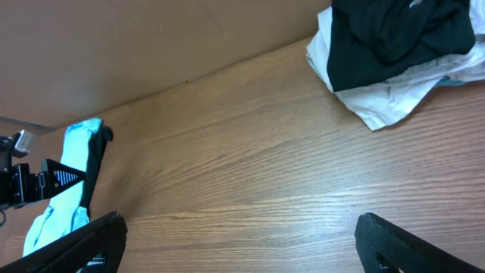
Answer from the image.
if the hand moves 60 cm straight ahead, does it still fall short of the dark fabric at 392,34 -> Nope.
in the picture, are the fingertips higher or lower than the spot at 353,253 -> In the picture, the fingertips appear higher than the spot at 353,253.
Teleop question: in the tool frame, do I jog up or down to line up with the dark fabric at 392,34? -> You'd move up.
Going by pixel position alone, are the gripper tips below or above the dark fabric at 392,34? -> The gripper tips appear below the dark fabric at 392,34 in the picture.
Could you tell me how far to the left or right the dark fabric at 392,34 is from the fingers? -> Probably 22.1 cm to the right.
